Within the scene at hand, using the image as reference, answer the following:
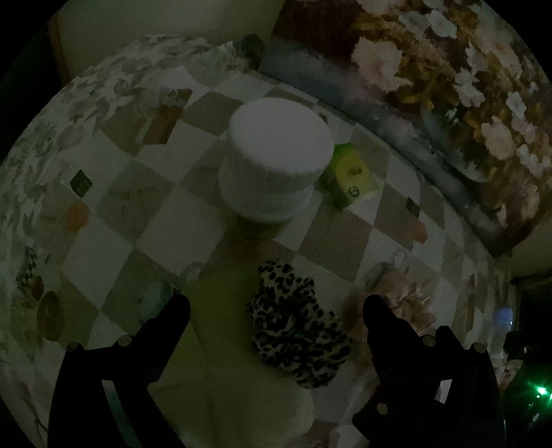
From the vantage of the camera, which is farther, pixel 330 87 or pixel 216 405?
pixel 330 87

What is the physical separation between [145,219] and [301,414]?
205mm

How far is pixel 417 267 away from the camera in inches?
7.80

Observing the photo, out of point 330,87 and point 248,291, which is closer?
point 248,291

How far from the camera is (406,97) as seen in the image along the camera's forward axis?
0.19 meters

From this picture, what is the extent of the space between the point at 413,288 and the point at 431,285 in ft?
0.18

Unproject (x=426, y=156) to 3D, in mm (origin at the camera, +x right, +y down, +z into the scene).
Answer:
(218, -115, 231)

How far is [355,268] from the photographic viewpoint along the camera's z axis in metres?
0.18

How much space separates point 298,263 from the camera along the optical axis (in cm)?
17.3

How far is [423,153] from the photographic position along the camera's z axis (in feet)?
0.76

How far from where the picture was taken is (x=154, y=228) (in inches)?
6.05

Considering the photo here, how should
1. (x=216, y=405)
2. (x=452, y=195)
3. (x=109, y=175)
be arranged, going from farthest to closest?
(x=452, y=195)
(x=109, y=175)
(x=216, y=405)

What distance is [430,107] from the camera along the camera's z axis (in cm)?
17.9

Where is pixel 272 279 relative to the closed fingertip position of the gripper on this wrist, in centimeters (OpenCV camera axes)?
(-0.2, -0.8, 0.0)

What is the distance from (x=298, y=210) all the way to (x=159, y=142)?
6.34 inches

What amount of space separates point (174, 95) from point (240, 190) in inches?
7.66

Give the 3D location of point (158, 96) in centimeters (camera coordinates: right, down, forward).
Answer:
(-13.2, -15.9, 17.5)

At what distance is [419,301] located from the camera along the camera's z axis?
16.1cm

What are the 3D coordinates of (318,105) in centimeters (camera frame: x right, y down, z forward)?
(5.8, -17.5, 23.9)

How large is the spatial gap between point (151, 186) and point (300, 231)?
0.453 feet

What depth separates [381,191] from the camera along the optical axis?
21.6 cm

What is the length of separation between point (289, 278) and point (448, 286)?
23.2 centimetres

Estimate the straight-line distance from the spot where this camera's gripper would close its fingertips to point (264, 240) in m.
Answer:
0.04

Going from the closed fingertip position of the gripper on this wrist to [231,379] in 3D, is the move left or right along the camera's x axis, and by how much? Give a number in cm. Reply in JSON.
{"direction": "left", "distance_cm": 3.0}

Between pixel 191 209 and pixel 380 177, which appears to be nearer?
pixel 191 209

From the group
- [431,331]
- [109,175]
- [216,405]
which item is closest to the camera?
[216,405]

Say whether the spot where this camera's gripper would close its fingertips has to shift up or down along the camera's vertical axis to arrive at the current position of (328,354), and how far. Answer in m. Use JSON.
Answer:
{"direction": "down", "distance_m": 0.031}
